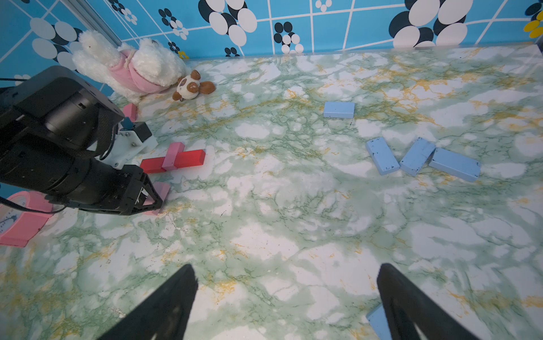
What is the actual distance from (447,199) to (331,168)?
17.4 cm

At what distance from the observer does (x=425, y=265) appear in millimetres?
255

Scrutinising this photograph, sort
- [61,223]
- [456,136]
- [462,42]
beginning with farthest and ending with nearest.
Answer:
[462,42] > [61,223] > [456,136]

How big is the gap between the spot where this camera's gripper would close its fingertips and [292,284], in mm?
207

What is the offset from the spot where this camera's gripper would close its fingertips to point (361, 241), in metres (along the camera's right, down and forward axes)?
(0.116, 0.053, 0.187)

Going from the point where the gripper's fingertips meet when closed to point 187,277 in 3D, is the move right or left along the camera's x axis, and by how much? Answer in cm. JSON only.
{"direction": "left", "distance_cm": 4.9}

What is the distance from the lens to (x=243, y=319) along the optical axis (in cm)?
26.3

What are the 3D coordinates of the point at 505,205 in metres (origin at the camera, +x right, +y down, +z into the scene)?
(0.319, 0.053, 0.270)

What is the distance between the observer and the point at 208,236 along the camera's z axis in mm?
329

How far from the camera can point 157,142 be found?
46.8cm

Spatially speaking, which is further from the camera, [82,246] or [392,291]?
[82,246]

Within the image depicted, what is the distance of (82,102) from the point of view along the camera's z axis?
206 mm

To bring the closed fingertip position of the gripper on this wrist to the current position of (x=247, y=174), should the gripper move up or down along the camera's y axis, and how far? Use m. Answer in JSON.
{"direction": "up", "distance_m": 0.036}

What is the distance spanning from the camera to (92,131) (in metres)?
0.223

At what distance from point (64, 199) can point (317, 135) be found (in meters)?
0.387

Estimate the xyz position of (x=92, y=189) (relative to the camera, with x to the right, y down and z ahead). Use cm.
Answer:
(-25.6, 2.9, 25.5)

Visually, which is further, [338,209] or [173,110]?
[173,110]

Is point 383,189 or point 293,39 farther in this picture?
point 293,39

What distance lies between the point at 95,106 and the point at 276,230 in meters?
0.277

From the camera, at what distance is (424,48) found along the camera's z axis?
0.449 m

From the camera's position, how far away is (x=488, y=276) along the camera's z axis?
0.782 feet

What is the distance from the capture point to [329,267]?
0.273 meters

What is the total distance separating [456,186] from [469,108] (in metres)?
0.161

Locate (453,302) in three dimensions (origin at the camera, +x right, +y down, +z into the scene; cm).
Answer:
(21.0, 15.6, 23.3)

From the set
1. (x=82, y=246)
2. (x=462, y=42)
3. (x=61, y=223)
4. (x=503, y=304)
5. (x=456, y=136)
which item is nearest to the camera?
(x=503, y=304)

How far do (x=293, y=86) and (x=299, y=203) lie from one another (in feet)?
0.909

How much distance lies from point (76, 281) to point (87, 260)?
31mm
